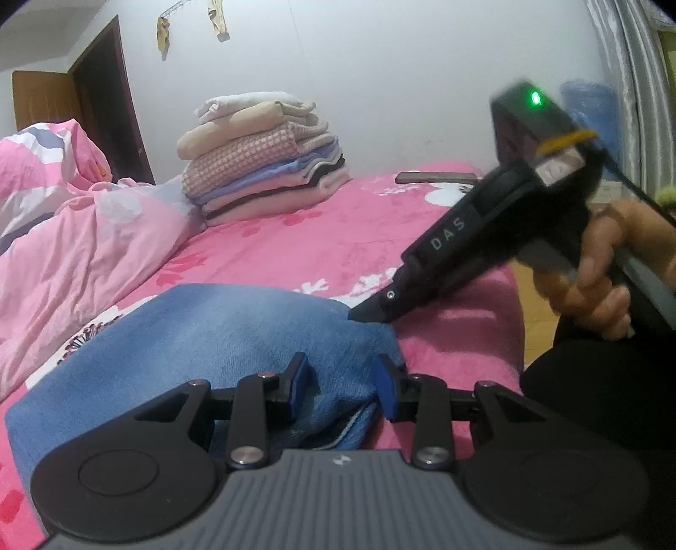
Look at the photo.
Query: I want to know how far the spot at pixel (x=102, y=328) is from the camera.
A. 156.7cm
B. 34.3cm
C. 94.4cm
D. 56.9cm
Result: B
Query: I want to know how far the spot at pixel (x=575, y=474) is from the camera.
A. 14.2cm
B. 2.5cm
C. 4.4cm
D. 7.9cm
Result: C
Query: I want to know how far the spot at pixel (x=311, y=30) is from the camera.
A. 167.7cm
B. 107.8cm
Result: B
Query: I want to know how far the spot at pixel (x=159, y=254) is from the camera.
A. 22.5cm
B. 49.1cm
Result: B
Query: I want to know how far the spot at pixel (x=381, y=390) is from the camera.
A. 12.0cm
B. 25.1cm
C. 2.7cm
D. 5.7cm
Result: A
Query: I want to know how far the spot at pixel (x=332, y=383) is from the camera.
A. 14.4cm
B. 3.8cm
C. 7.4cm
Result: A
